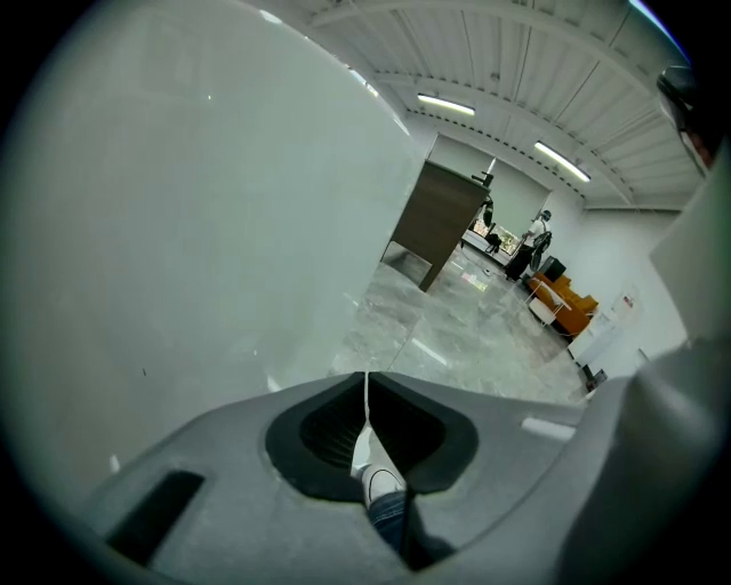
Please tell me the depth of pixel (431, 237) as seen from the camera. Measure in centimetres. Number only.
102.4
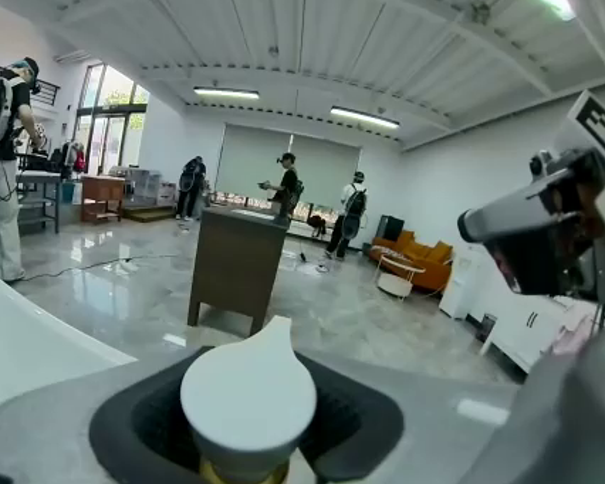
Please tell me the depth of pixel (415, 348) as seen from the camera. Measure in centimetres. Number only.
169.4
